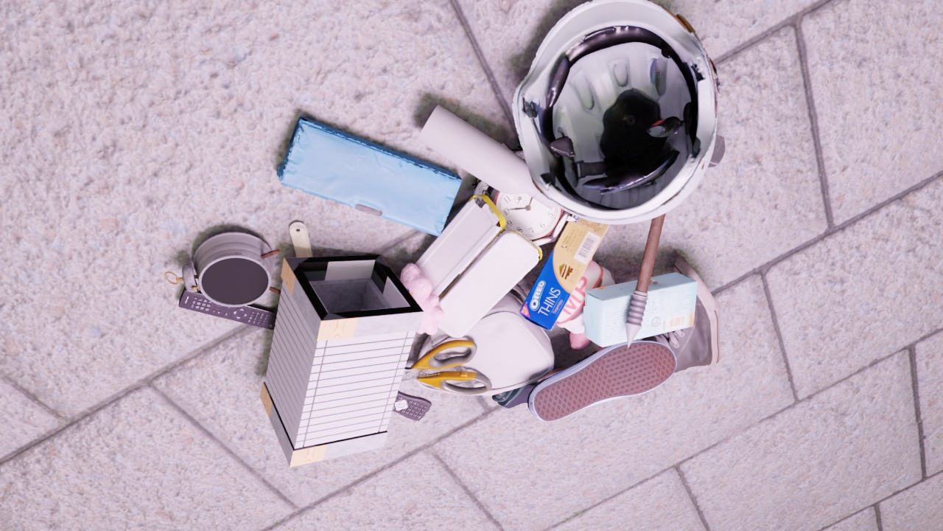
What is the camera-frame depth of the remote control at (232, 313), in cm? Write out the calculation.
Edges: (179, 299), (275, 319)
Actual size across the view ≈ 14.0 cm
Size in the image = √((275 − 179)² + (319 − 299)²) = 98 px
Focal length ≈ 680 px
Depth = focal length × actual size ÷ size in the image = 680 × 14.0 ÷ 98 = 97.1 cm
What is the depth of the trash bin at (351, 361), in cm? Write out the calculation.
Edges: (355, 255), (320, 461)
Actual size across the view ≈ 29.1 cm
Size in the image = √((355 − 320)² + (461 − 255)²) = 209 px
Depth = focal length × actual size ÷ size in the image = 680 × 29.1 ÷ 209 = 94.7 cm
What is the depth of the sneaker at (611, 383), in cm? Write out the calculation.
Edges: (528, 401), (675, 356)
Actual size across the view ≈ 24.4 cm
Size in the image = √((675 − 528)² + (401 − 356)²) = 154 px
Depth = focal length × actual size ÷ size in the image = 680 × 24.4 ÷ 154 = 107.7 cm
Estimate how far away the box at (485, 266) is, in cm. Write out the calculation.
Edges: (438, 330), (529, 240)
Actual size across the view ≈ 17.9 cm
Size in the image = √((529 − 438)² + (330 − 240)²) = 128 px
Depth = focal length × actual size ÷ size in the image = 680 × 17.9 ÷ 128 = 95.1 cm
